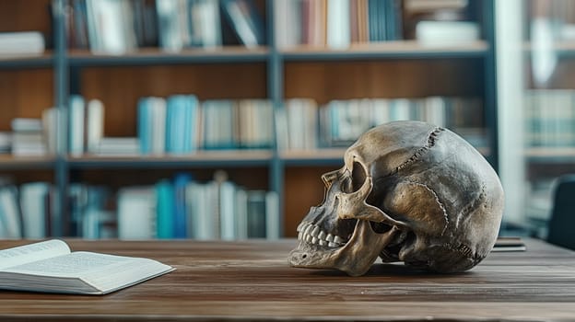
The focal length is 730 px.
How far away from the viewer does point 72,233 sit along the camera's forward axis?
3020 millimetres

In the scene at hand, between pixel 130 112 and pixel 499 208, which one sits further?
pixel 130 112

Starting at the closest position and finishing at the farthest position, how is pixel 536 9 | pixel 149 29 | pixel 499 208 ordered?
pixel 499 208 < pixel 536 9 < pixel 149 29

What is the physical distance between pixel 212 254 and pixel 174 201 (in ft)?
5.53

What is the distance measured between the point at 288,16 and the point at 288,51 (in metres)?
0.18

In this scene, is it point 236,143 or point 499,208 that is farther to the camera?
point 236,143

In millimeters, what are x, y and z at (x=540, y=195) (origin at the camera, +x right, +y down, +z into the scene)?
(887, 121, 2549)

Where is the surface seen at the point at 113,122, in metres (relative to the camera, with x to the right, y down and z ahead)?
(-0.78, -0.17, 3.26)

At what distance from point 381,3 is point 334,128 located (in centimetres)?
54

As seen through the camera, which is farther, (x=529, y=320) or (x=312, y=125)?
(x=312, y=125)

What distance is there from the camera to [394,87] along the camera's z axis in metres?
3.21

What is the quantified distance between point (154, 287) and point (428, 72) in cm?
246

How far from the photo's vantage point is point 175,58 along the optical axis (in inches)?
117

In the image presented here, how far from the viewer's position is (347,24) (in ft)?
9.69

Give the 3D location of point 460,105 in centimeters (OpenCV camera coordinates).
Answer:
(70, -23, 296)

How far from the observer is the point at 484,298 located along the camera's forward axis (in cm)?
86

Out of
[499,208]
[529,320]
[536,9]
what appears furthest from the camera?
[536,9]

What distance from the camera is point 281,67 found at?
3137mm

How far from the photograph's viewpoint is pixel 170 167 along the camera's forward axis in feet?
10.7

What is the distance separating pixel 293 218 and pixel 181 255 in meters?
1.97

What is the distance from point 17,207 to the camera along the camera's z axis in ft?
10.0

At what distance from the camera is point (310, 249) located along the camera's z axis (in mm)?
1075

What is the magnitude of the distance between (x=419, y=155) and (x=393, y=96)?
224 cm
